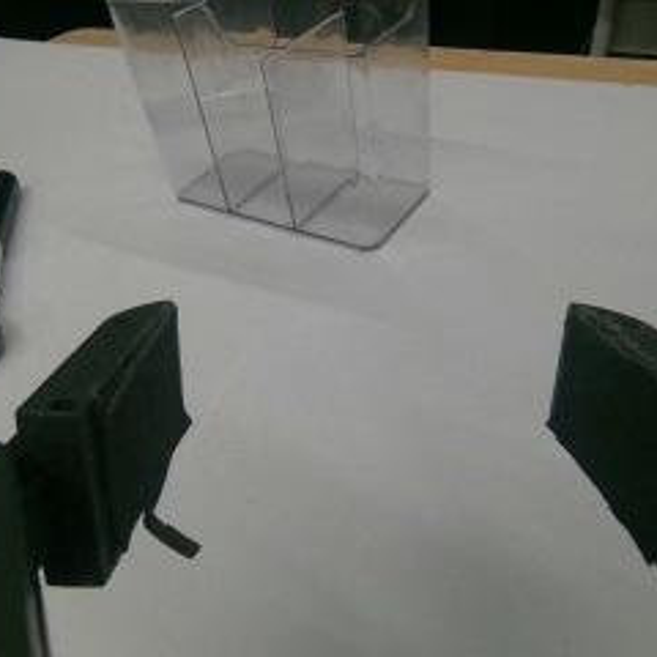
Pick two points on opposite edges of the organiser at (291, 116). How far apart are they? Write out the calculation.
Real size ≈ 13.2 cm
Edges: (151, 124), (428, 124)
Size in pixels = 428 − 151 = 277 px
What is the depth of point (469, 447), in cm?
18.5
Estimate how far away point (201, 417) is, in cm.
20.8
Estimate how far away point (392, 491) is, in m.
0.177
